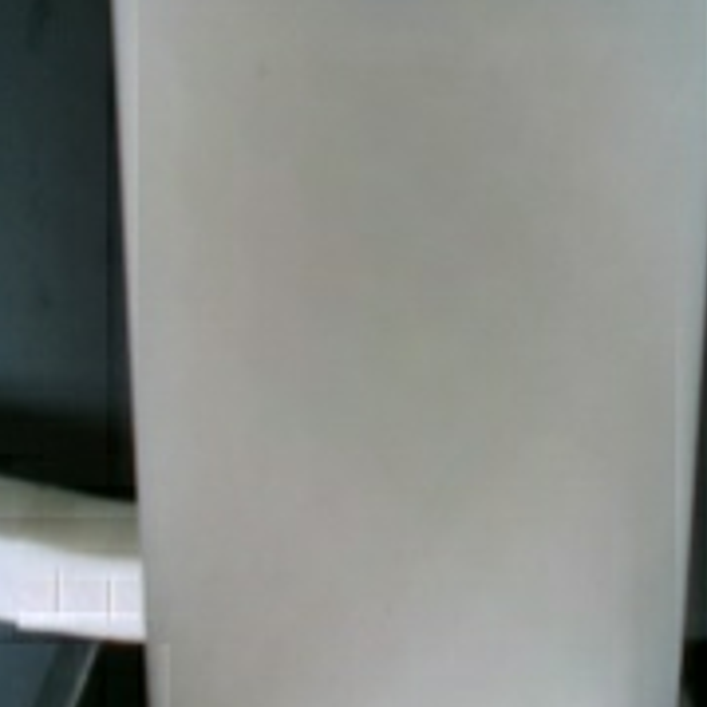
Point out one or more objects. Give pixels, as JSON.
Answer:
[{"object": "drawer block", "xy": [412, 353]}]

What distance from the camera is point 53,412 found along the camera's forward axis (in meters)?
0.268

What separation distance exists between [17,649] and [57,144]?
0.430 feet

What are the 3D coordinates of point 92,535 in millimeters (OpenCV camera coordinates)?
(-112, 44, 271)

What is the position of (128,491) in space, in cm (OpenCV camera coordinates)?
(-9.9, 3.4, 27.7)

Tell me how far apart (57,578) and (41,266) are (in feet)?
0.245

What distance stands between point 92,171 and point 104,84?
2.0 cm

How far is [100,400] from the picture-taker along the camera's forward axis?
0.879 ft

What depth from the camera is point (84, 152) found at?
0.822 feet

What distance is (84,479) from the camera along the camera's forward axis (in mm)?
273

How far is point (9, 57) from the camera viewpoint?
243 mm

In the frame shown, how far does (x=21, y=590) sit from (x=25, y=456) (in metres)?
0.032

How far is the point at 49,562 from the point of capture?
268 millimetres

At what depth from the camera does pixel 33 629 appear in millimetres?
283

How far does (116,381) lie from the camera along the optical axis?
267 millimetres
